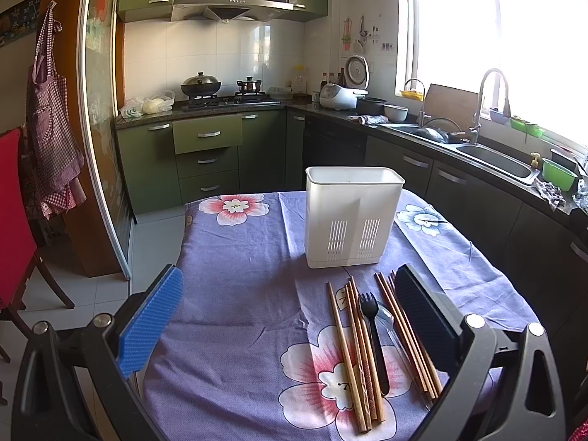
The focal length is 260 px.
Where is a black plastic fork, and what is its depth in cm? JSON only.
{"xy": [367, 301], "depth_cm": 33.0}
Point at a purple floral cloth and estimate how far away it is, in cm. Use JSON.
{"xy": [245, 380], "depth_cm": 23.1}
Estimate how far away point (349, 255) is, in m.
0.40
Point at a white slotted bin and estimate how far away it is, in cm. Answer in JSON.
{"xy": [351, 202], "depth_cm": 35.3}
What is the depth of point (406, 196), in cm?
66.1
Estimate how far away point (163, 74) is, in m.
1.81
